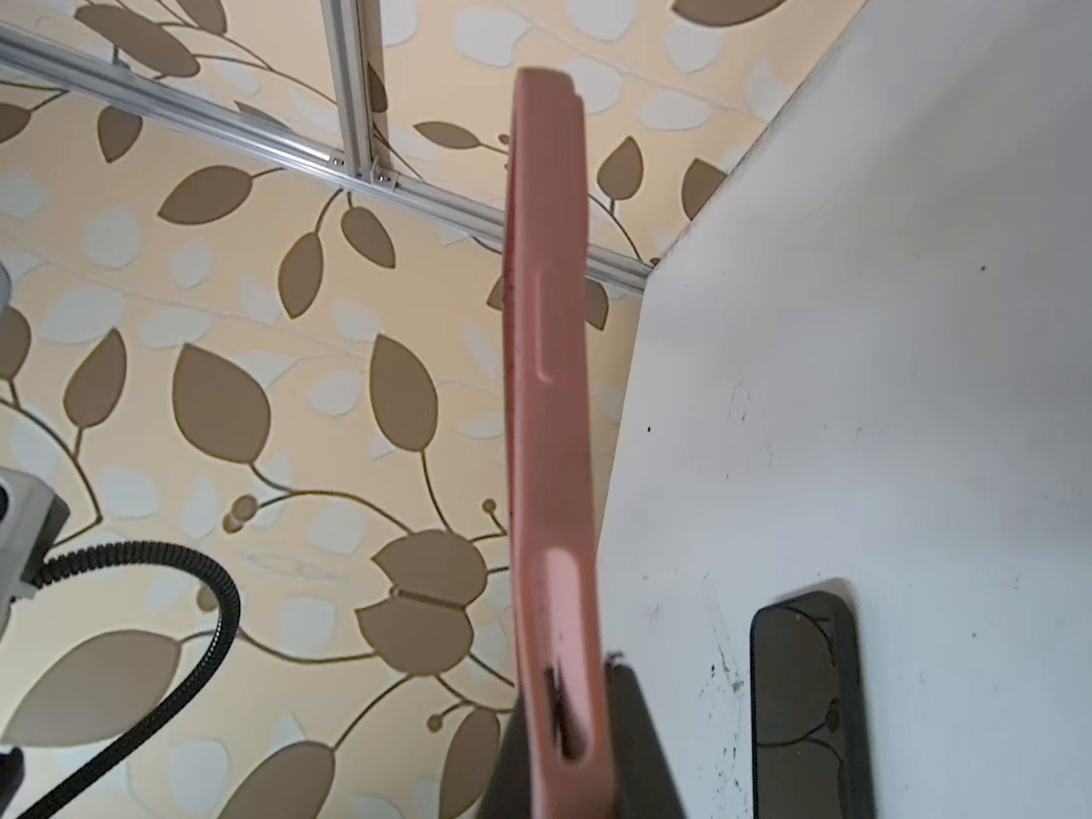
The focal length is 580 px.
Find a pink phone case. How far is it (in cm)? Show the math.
Location: (571, 669)
Edges: (510, 487), (591, 483)
Apparent span = sqrt((591 - 510)^2 + (487 - 483)^2) = 81 px
Actual span ≈ 1.2 cm
Distance from the camera = focal length * actual span / apparent span = 580 * 1.2 / 81 = 8.6 cm
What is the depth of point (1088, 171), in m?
0.22
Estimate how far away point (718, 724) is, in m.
0.35
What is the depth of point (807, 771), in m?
0.26
